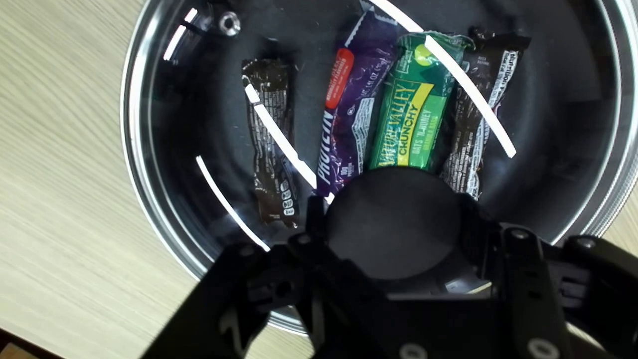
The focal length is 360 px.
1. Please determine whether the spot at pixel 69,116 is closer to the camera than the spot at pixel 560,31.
no
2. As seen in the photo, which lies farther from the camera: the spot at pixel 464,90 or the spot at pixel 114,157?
the spot at pixel 114,157
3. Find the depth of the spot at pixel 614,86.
204 mm
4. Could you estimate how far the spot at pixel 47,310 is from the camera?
382 mm
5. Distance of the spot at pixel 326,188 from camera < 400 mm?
yes
